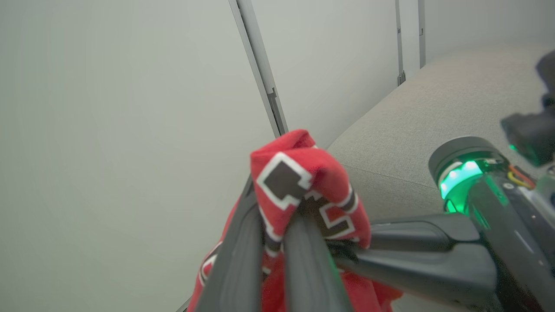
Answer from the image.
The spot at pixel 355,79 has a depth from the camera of 106.4cm.
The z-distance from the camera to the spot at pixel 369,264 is 8.8cm.
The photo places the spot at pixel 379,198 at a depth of 44.6cm.
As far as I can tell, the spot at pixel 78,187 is 41.6cm from the camera.
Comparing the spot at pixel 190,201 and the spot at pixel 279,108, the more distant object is the spot at pixel 279,108.
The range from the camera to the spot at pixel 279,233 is 6.5cm.
